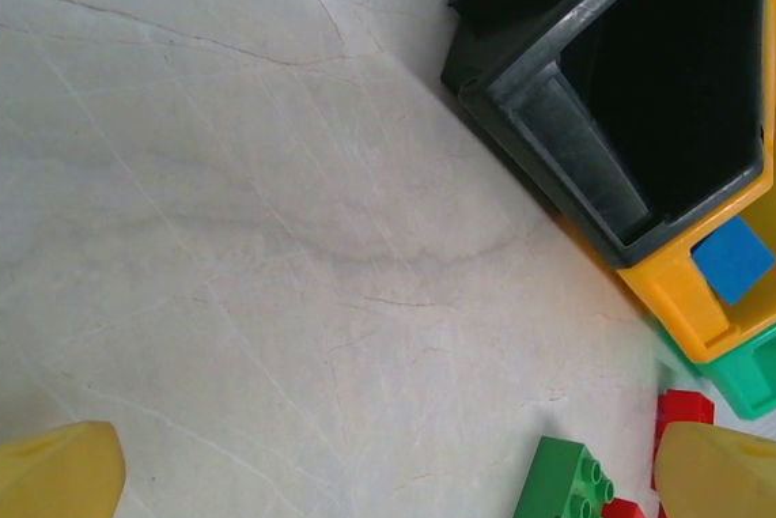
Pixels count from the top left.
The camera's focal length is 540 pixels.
Pulling the green lego near <556, 514> toward the side edge of the photo it's closest to: right or left?
right
If the gripper is at the image centre, which way, right or left, must it move in the image to reach the green lego near <556, 514>?
right
